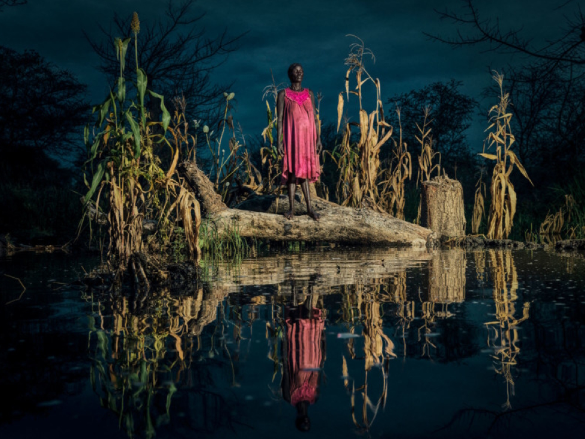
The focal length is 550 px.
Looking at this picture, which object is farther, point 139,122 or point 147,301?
point 139,122

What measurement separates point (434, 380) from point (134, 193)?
9.63ft

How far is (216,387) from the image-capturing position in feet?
5.29

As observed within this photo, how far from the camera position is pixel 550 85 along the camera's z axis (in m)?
14.9

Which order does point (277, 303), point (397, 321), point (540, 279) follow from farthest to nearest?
1. point (540, 279)
2. point (277, 303)
3. point (397, 321)

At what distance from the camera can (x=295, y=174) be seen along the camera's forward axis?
7.49m

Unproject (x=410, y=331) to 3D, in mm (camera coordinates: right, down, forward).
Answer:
(490, 464, 2280)

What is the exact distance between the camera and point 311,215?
7.58m

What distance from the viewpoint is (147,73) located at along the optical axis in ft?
59.1

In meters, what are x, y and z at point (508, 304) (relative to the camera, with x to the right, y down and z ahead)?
(1.13, 0.45, 2.87)

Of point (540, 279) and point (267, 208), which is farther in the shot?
point (267, 208)

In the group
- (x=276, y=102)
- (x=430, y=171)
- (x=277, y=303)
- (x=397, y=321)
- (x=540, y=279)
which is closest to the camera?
(x=397, y=321)

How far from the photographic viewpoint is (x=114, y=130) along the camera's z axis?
3938mm

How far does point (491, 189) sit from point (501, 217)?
44 centimetres

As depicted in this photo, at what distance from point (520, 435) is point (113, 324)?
6.01ft

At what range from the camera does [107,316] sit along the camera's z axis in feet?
8.87

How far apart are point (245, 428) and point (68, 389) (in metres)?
0.61

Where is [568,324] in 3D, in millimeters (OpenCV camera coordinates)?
(1181, 449, 2346)

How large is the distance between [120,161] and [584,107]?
1066 cm

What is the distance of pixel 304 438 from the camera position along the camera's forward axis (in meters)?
1.28

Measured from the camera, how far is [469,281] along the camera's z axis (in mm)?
3847

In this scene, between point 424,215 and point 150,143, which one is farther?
point 424,215

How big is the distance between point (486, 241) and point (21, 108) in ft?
56.4
